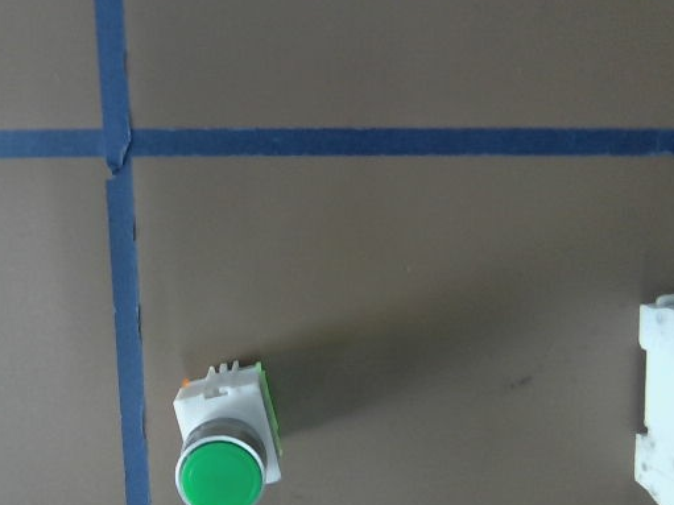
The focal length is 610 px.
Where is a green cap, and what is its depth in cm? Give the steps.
Position in the image: (220, 474)
Edges: (180, 479), (261, 479)
Size in the image = 261 - 180 = 81 px
Physical size: about 2.4 cm
Distance from the camera = focal length * physical size / size in the image = 610 * 2.4 / 81 = 18.1 cm
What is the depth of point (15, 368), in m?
0.235
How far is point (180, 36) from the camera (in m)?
0.210
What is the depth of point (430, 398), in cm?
23.6
